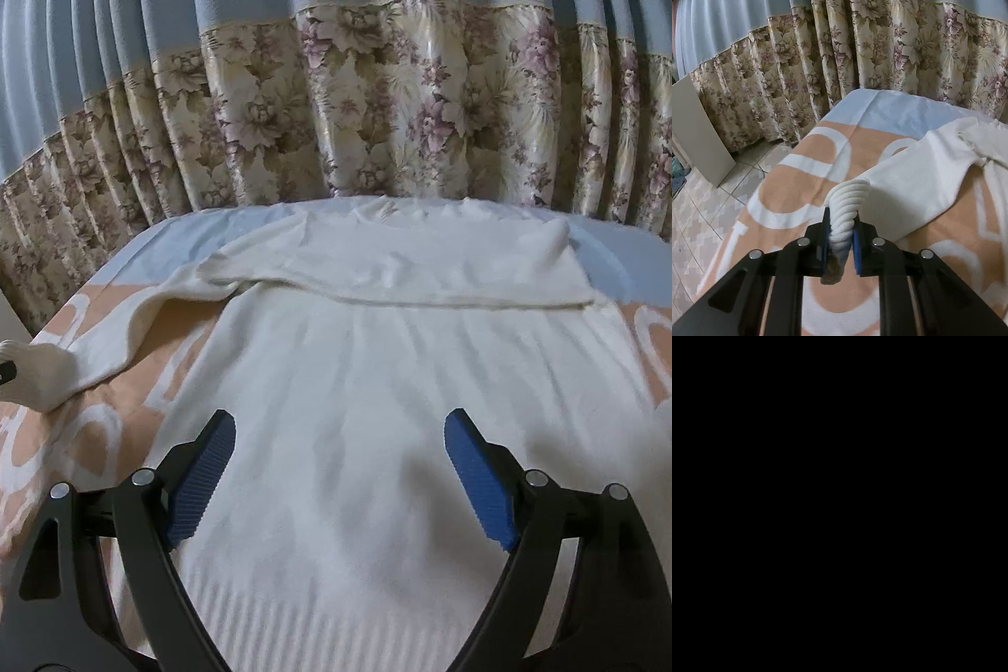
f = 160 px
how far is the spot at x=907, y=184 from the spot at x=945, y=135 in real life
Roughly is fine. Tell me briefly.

Somewhere around 6 inches.

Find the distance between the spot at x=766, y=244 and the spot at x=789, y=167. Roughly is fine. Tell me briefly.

They're about 5 inches apart.

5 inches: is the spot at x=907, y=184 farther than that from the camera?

yes

